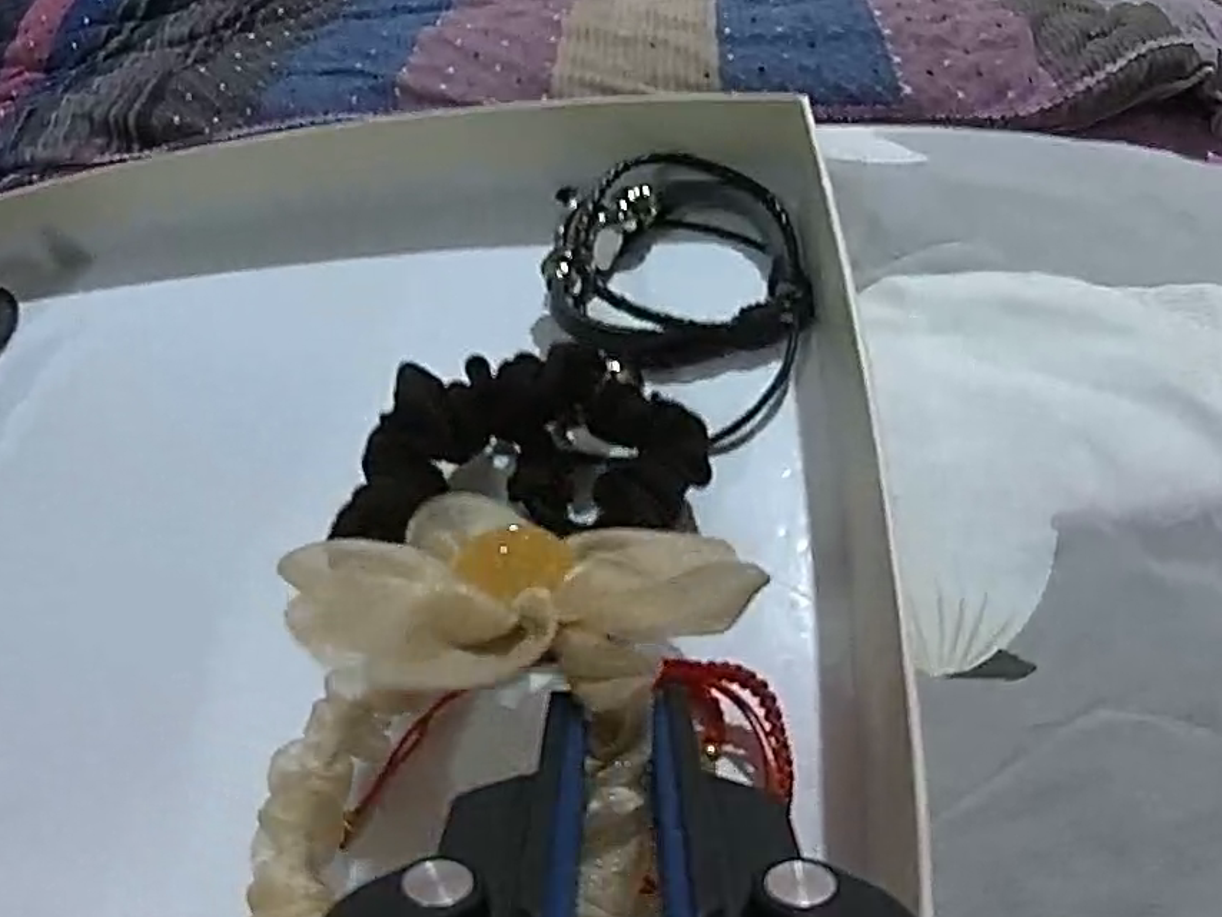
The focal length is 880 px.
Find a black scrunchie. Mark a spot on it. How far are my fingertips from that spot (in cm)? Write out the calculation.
Where the fingertips would meet: at (618, 728), depth ≈ 12.9 cm
Black scrunchie: at (525, 401), depth ≈ 17.0 cm
Forward = object depth - fingertip depth = 17.0 - 12.9 = 4.1 cm
Right of the fingertips ≈ -1.8 cm
Down from the fingertips ≈ -5.3 cm
Total distance = sqrt(forward^2 + right^2 + down^2) = sqrt(4.1^2 + (-1.8)^2 + (-5.3)^2) = 6.9 cm
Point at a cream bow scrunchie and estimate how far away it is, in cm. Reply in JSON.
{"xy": [485, 601], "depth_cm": 11.8}
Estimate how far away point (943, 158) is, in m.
0.250
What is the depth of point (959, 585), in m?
0.160
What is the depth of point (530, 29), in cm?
85.1
